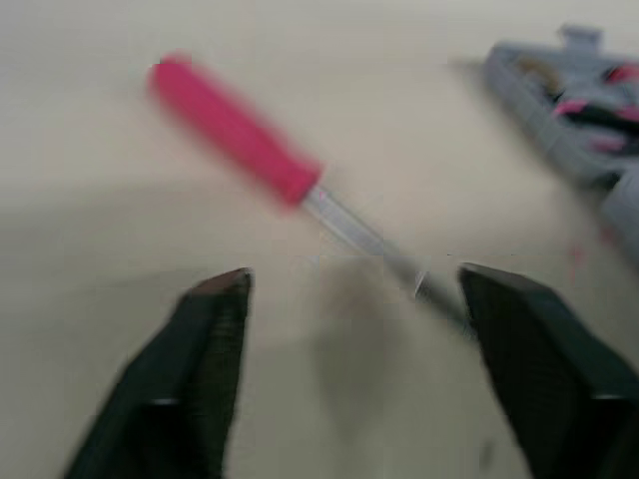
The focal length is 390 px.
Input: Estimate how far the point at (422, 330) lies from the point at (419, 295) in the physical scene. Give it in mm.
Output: 13 millimeters.
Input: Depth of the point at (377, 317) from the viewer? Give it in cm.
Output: 12.7 centimeters.
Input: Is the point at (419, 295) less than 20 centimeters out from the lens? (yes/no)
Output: Yes.
